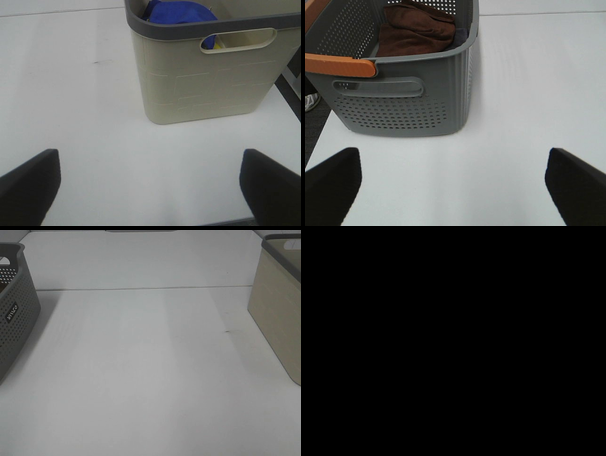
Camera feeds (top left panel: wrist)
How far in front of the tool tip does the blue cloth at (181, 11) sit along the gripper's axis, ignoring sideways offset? That'd be 43.1 cm.
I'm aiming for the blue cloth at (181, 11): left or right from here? I'd say right.
